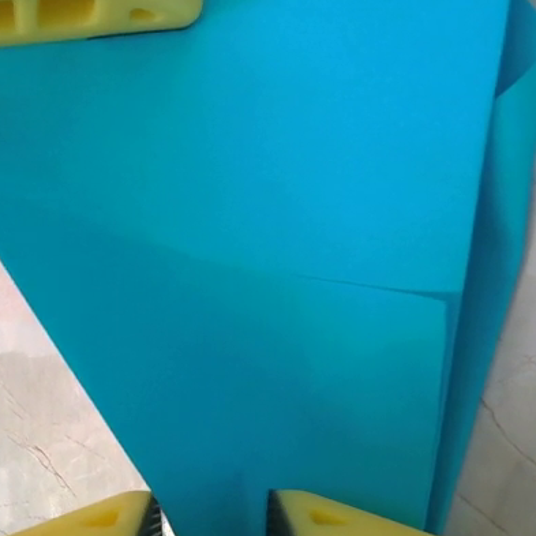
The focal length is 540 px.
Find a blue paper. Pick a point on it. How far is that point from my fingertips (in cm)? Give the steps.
Where the fingertips would meet: pixel (213, 517), depth ≈ 9.3 cm
Blue paper: pixel (225, 205), depth ≈ 9.9 cm
Ahead = object depth − fingertip depth = 9.9 − 9.3 = 0.6 cm
Right of the fingertips ≈ 0.2 cm
Down from the fingertips ≈ -5.5 cm
Distance = √(ahead² + right² + down²) = √(0.6² + 0.2² + (-5.5)²) = 5.5 cm
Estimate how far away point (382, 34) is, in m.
0.088
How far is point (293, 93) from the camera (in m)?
0.095
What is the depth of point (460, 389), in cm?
8.4
